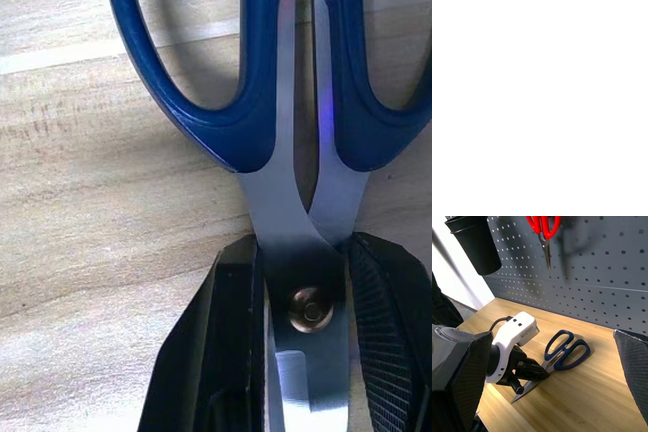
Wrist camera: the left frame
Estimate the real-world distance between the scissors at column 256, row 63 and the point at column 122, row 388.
About 8.1 cm.

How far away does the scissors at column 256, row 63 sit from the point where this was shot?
About 8.9 cm.

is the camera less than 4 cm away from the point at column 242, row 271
No.

